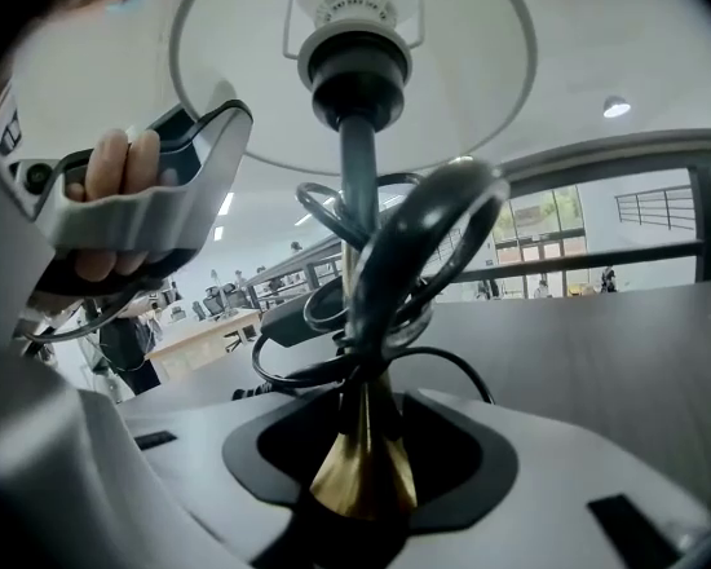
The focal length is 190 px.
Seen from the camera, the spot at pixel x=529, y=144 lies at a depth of 280.3 cm.
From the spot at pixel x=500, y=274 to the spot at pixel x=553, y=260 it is 13.1 cm.
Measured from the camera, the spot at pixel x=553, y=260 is 30.6 cm away.
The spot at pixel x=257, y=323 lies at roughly 125.3 cm from the camera.
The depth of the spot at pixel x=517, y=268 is 37.1 cm.
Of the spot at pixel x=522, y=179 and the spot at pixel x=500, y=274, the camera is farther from the spot at pixel x=500, y=274.
